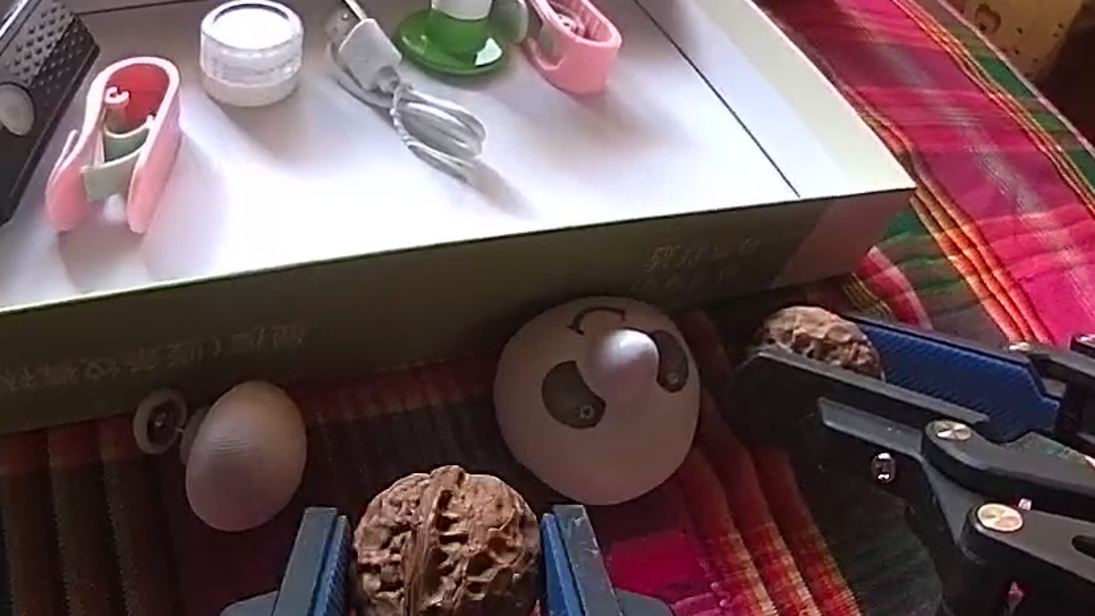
Tell which is farther away: the round beige face ball at [596, 399] or the walnut at [444, 584]. Answer in JSON. Answer: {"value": "round beige face ball"}
How much jaw opening does the small grey egg at [246, 452] require? Give it in centimeters. Answer in JSON. Answer: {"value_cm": 2}
Estimate how far from the lens the small grey egg at [246, 452] is. Give it in centimeters. Answer in JSON. Answer: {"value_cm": 12}
Distance of the open box at [127, 340] from the lens? Give it in centimeters. Answer in JSON. Answer: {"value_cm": 13}
